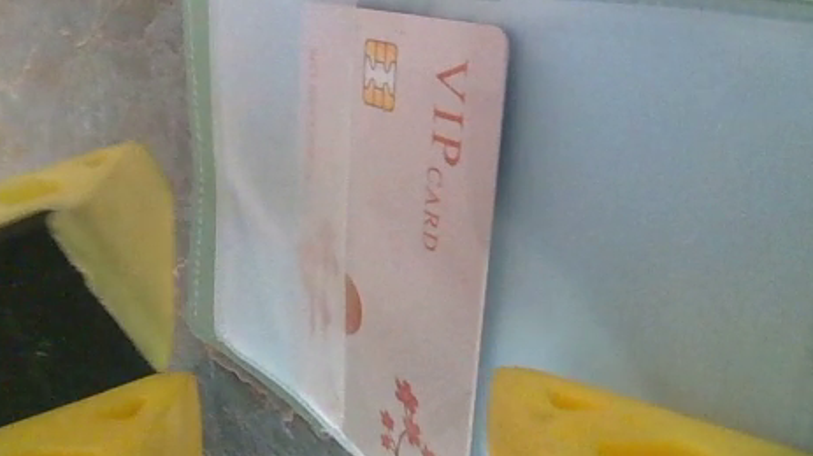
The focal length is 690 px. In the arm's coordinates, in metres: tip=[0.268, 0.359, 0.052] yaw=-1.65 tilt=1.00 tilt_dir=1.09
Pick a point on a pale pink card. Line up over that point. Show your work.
Pale pink card: at (417, 253)
Spot straight below the gripper: (483, 350)
Offset right in the picture ≈ -0.014 m
Offset up in the picture ≈ 0.013 m
Picture right, in the arm's axes = (cos(yaw), sin(yaw)) = (cos(-1.65), sin(-1.65)) = (-0.079, -0.997)
Picture up, in the arm's axes = (-sin(yaw), cos(yaw)) = (0.997, -0.079)
Move = offset right × picture right + offset up × picture up = -0.014 × (-0.079, -0.997) + 0.013 × (0.997, -0.079) = (0.014, 0.013) m
Target = tip + move = (0.268, 0.359) + (0.014, 0.013) = (0.282, 0.372) m
Length of the move = √(0.014² + 0.013²) = 0.019 m
Already lined up (within 0.02 m)? 0.019 < 0.02, so yes
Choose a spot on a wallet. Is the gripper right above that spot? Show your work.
Wallet: at (683, 185)
Spot straight below the gripper: (483, 350)
Offset right in the picture ≈ 0.030 m
Offset up in the picture ≈ 0.030 m
Picture right, in the arm's axes = (cos(yaw), sin(yaw)) = (cos(-1.65), sin(-1.65)) = (-0.079, -0.997)
Picture up, in the arm's axes = (-sin(yaw), cos(yaw)) = (0.997, -0.079)
Move = offset right × picture right + offset up × picture up = 0.030 × (-0.079, -0.997) + 0.030 × (0.997, -0.079) = (0.028, -0.032) m
Target = tip + move = (0.268, 0.359) + (0.028, -0.032) = (0.296, 0.327) m
Length of the move = √(0.028² + (-0.032)²) = 0.043 m
Lined up (within 0.02 m)? 0.043 ≥ 0.02, so no
